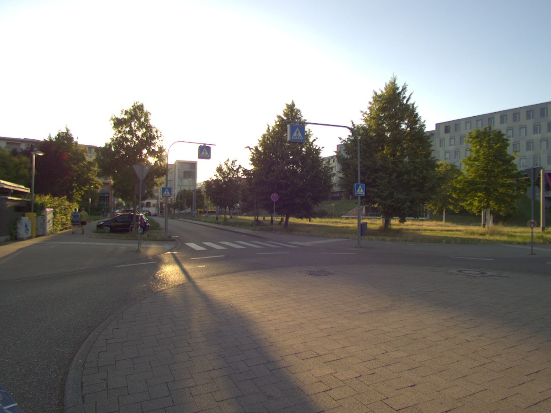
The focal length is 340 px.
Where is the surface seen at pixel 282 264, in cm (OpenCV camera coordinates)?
(22, 189, 1150)

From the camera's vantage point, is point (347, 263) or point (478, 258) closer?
point (347, 263)

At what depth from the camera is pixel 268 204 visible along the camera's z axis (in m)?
29.7

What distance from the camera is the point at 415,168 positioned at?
23.1m

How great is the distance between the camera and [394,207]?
2222 centimetres

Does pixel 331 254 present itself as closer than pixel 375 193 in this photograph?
Yes

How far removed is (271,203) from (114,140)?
1339 cm

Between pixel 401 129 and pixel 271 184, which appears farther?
pixel 271 184

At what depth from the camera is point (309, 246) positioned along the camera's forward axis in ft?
65.0

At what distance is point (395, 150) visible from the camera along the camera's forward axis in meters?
23.4

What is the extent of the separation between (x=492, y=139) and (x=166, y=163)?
2425cm

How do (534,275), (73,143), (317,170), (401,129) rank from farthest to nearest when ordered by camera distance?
(73,143), (317,170), (401,129), (534,275)

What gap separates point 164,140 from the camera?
2188 cm

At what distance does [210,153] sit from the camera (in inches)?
867

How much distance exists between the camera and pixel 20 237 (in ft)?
52.0

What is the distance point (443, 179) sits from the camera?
77.8ft

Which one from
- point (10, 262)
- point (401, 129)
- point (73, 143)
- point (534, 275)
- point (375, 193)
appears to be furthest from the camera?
point (73, 143)

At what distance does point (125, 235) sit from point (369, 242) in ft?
50.4

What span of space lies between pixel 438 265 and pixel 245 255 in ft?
23.9

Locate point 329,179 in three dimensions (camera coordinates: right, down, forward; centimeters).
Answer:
(457, -223, 2956)

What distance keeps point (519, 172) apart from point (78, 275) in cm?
2972

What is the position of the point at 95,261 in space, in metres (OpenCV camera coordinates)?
(-6.39, 1.88, 11.83)

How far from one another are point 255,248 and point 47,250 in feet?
30.3
